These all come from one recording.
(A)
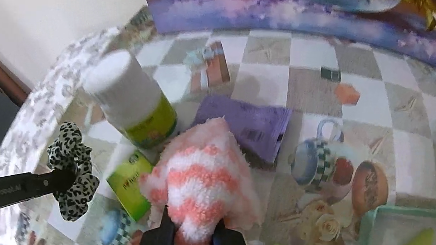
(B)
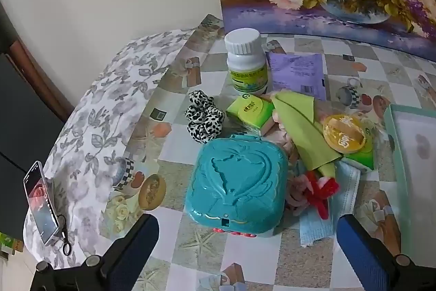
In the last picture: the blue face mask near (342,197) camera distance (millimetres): 214
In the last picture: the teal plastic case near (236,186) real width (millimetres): 82
